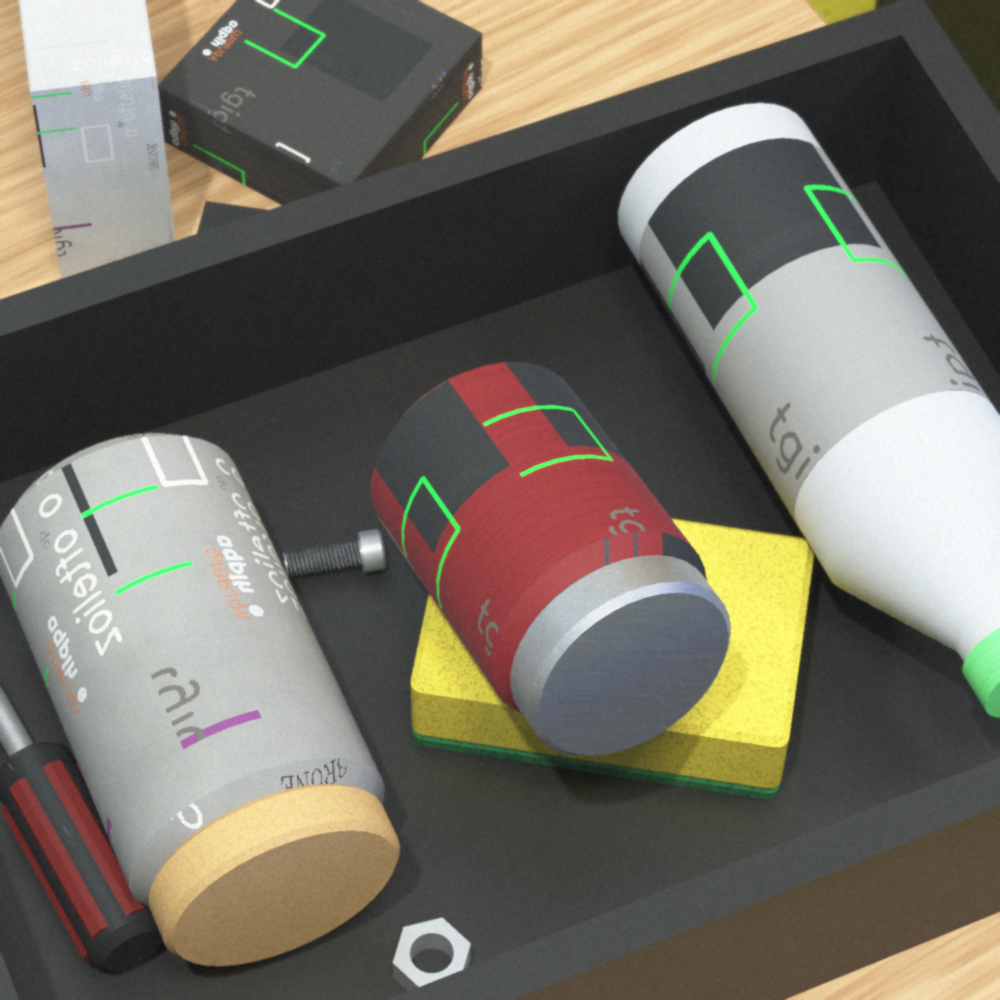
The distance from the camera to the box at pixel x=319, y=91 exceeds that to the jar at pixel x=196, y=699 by 0.180 meters.
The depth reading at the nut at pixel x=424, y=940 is 0.896 meters.
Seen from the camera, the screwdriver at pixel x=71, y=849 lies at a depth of 0.890 meters.
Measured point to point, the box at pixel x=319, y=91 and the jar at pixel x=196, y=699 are 0.259 meters apart.
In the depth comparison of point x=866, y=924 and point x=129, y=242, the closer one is point x=866, y=924.
